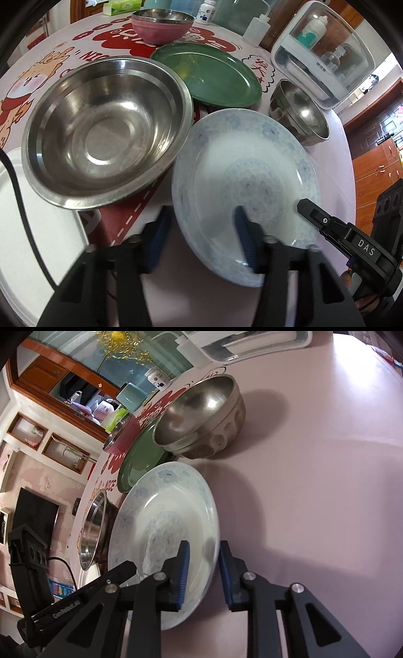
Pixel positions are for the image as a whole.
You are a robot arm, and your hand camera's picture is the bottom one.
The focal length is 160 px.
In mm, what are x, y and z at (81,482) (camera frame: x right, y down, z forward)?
(-1449, -172, 1574)

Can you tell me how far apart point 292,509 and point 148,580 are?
0.360 ft

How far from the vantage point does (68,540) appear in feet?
4.875

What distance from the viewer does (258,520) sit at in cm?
12.4

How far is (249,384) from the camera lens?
0.686 feet

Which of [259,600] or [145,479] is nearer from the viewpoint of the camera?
[259,600]

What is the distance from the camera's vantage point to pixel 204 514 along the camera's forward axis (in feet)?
0.474

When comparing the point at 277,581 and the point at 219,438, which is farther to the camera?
the point at 219,438

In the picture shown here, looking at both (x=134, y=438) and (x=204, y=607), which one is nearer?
(x=204, y=607)

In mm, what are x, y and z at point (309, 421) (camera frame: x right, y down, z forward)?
(109, -76, 125)

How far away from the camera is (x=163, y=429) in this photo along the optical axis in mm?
190

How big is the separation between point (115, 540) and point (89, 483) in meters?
0.688

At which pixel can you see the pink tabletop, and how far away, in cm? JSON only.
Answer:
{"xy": [322, 466], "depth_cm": 10.5}

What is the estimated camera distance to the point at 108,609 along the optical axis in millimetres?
48

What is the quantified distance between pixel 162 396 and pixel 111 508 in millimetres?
435

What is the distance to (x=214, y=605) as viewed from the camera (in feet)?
0.372

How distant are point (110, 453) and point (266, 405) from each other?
37.8cm

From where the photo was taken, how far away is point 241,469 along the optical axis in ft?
0.509
